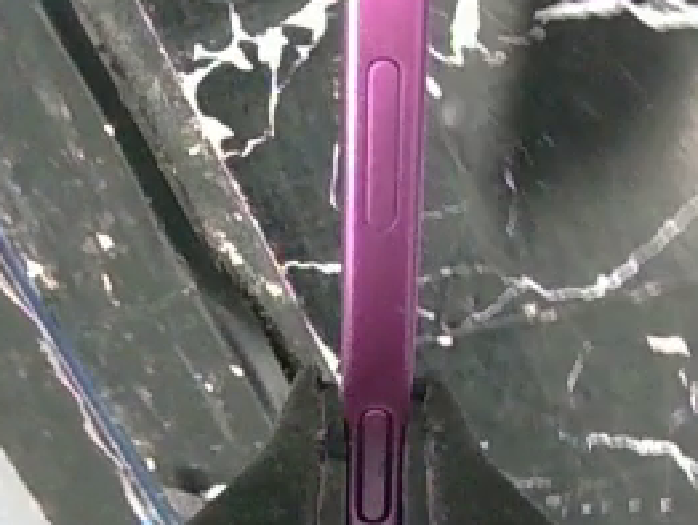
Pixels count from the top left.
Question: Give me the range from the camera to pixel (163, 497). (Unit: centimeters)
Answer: 34.2cm

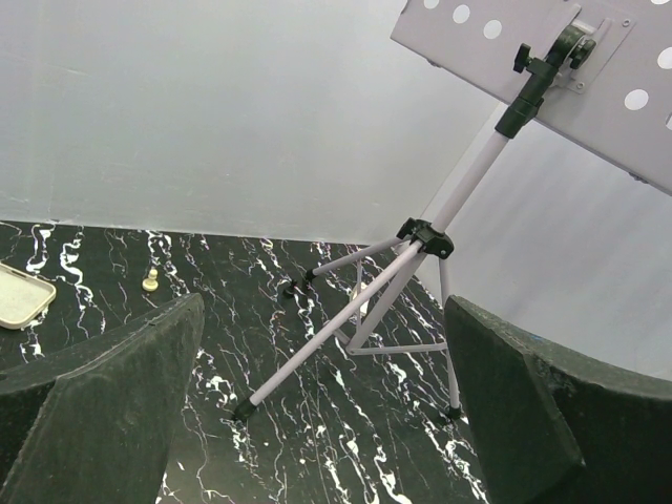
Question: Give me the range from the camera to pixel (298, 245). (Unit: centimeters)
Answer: 88.6cm

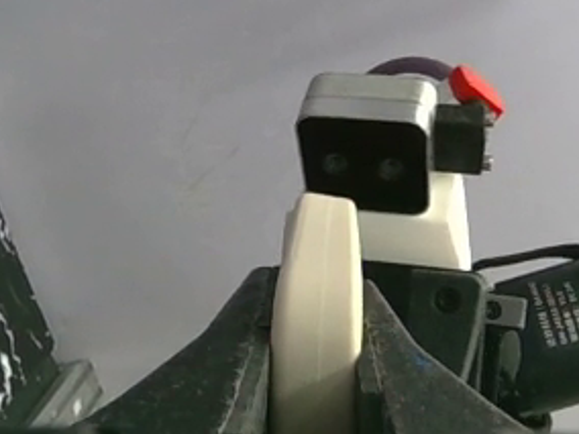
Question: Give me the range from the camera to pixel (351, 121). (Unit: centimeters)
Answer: 24.2cm

